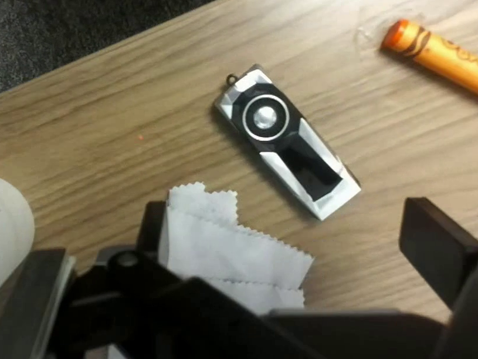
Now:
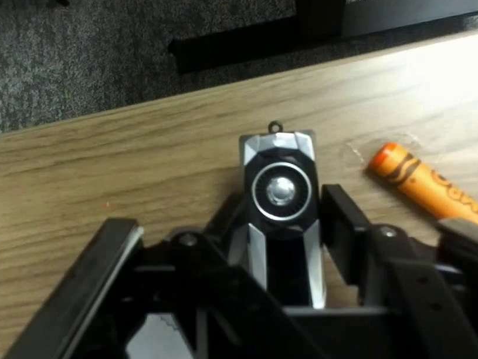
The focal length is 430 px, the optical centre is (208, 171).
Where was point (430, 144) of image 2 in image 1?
[433, 13]
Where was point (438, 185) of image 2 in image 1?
[449, 49]
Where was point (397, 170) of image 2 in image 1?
[413, 44]
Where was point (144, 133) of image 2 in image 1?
[159, 59]
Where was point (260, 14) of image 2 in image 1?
out of view
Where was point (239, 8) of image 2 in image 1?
out of view
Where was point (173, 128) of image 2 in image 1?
[188, 48]
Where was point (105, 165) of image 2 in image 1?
[126, 100]
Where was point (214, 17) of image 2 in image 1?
out of view
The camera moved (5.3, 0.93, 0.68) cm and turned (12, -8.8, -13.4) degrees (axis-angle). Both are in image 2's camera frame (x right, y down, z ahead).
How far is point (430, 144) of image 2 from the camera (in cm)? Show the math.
In image 1: (433, 13)
Lens distortion: small
Without the rotation = (433, 13) rotated by (-12, 8.8, 13.4) degrees = (536, 164)
Parallax in x = 536 - 430 = 106 px
Pixels from centre = 536 - 208 = 328 px
Depth = (focal length * move right - pixels from centre * move ahead) / parallax = (430 * 5.3 - 328 * 0.68) / 106 = (2279 - 223.04) / 106 = 2055.96 / 106 = 19.4 cm
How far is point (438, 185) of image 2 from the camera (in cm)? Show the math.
In image 1: (449, 49)
Lens distortion: small
Without the rotation = (449, 49) rotated by (-12, 8.8, 13.4) degrees = (551, 205)
Parallax in x = 551 - 438 = 113 px
Pixels from centre = 551 - 208 = 343 px
Depth = (focal length * move right - pixels from centre * move ahead) / parallax = (430 * 5.3 - 343 * 0.68) / 113 = (2279 - 233.24) / 113 = 2045.76 / 113 = 18.1 cm
